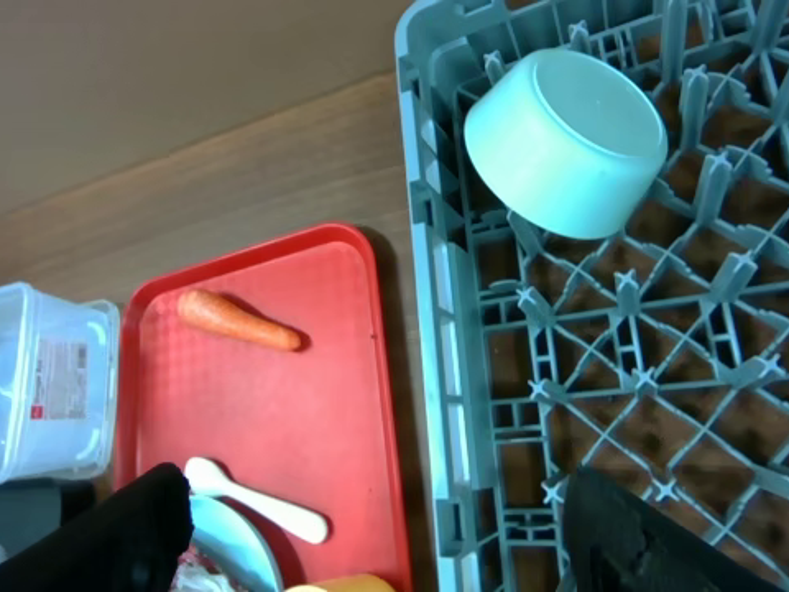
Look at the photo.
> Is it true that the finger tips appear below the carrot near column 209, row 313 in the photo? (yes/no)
Yes.
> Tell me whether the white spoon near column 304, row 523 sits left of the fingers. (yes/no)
yes
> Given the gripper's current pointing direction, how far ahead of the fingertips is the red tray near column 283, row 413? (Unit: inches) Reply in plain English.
Along the gripper's pointing direction, the red tray near column 283, row 413 lies ahead of the fingertips by 11.9 in.
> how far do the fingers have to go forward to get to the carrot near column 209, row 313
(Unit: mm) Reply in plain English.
Along where the gripper points, the separation between its tips and the carrot near column 209, row 313 is 354 mm.
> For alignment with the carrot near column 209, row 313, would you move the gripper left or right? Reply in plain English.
Measured against the claw, the carrot near column 209, row 313 lies left.
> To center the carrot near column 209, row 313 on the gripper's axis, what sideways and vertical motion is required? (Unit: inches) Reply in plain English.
The in-plane displacement from the gripper axis to the carrot near column 209, row 313 amounts to 5.9 in left and 5.6 in down.
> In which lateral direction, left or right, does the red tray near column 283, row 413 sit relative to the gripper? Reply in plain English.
To center on the red tray near column 283, row 413, the arm must translate left.
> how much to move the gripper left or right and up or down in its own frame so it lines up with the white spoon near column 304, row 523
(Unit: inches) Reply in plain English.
The sideways and vertical offset from the gripper's axis to the white spoon near column 304, row 523 is 2.2 in left and 10.5 in down.
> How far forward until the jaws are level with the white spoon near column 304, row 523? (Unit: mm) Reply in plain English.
Measured along the approach axis, the fingertips are short of the white spoon near column 304, row 523 by 233 mm.
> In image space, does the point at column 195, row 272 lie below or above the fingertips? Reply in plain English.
In the image, the point at column 195, row 272 is above the fingertips.
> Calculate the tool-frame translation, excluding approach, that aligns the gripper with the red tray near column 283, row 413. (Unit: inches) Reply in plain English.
To center the red tray near column 283, row 413 on the tool axis, the gripper moves 3.1 in left and 8.3 in down.
